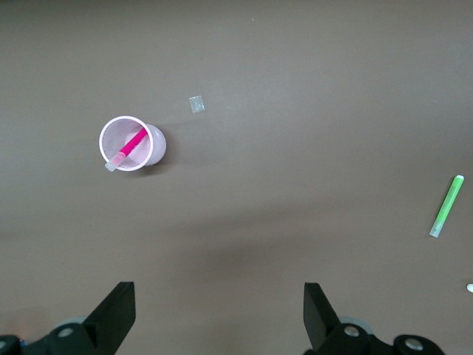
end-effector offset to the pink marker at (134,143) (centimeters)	left by 17.3, then up by 9.8, then forward by 34.9
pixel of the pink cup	(157,146)
